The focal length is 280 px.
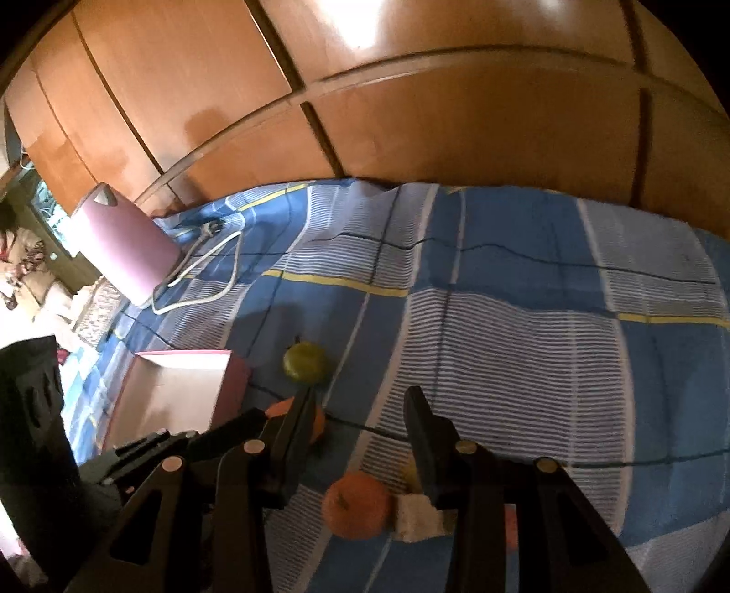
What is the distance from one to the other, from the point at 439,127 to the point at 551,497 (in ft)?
1.05

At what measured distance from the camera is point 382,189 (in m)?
0.31

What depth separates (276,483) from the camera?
0.211ft

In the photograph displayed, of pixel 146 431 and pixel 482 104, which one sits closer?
pixel 482 104

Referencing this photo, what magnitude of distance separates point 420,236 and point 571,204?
17.1 cm

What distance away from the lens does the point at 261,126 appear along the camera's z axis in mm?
298

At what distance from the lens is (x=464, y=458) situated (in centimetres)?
7.1

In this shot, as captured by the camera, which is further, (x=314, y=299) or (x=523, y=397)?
(x=314, y=299)

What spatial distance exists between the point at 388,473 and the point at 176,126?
1.813ft

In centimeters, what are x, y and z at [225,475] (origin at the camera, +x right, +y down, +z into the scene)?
(-3.6, 4.2, 6.1)

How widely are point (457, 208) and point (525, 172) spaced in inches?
4.02

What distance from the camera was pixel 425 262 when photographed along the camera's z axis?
0.702 feet

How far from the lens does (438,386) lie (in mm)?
163

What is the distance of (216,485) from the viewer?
6.1 cm

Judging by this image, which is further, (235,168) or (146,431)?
(235,168)

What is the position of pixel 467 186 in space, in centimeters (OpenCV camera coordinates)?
(12.0, -14.5, 27.0)

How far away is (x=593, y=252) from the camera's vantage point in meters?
0.17

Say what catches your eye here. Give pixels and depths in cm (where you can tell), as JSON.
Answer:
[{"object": "white cube", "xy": [418, 518], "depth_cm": 10.6}, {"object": "blue checked bedcover", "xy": [525, 329], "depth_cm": 16.5}, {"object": "pink kettle", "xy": [121, 244]}]
